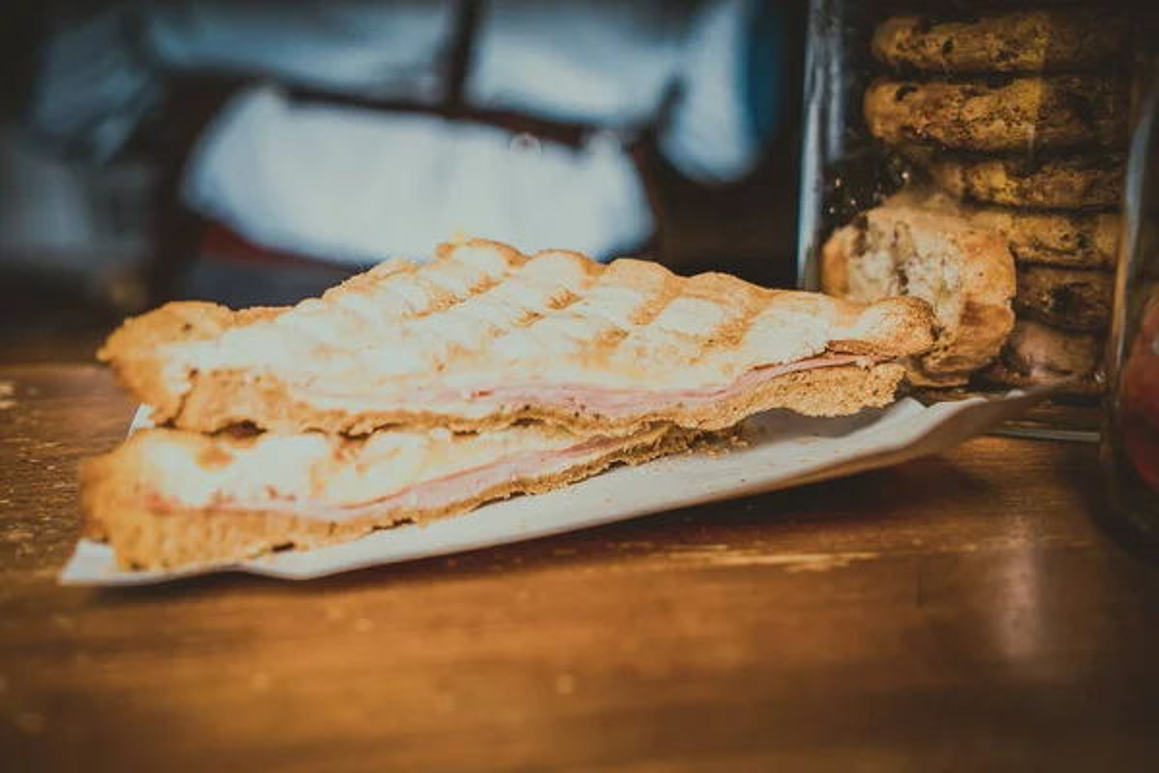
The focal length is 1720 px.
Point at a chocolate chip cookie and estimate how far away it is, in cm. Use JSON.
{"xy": [999, 113], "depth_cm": 41.0}
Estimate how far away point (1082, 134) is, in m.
0.404
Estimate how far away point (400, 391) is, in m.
0.363
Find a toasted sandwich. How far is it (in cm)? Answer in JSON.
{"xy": [452, 393], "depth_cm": 36.6}
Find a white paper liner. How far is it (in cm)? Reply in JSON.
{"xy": [624, 491], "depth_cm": 37.6}
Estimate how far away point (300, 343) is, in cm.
36.3
